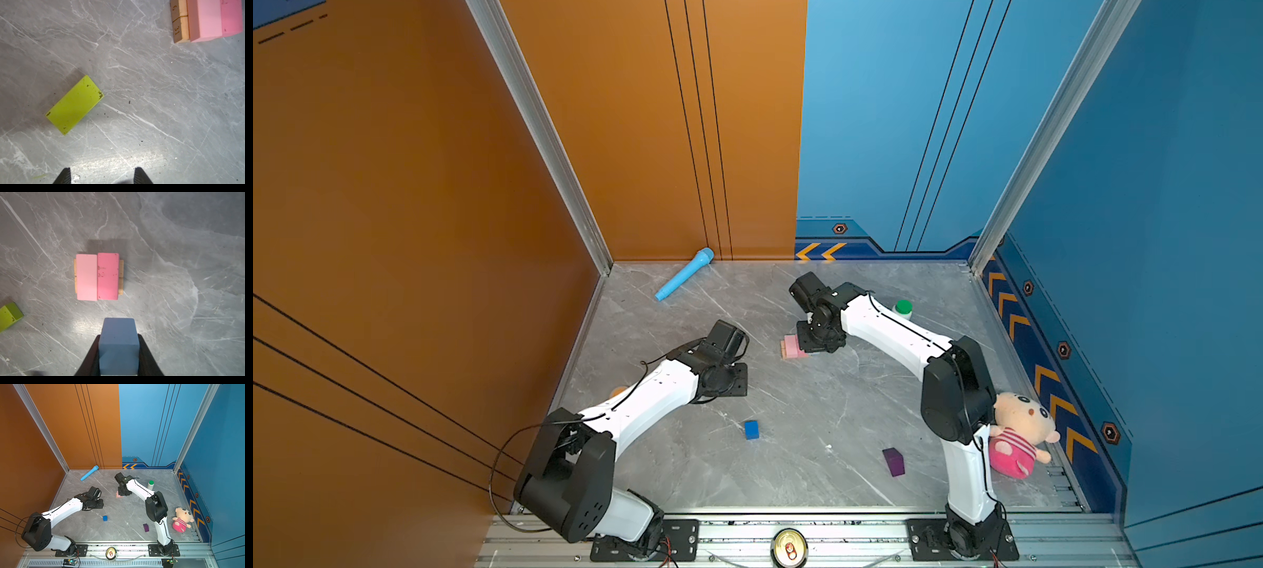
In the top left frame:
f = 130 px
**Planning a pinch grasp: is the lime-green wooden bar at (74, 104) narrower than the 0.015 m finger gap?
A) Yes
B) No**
B)

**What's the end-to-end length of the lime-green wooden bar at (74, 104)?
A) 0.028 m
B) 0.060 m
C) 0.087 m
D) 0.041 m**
B)

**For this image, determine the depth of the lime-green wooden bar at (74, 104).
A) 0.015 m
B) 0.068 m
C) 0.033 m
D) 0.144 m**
D)

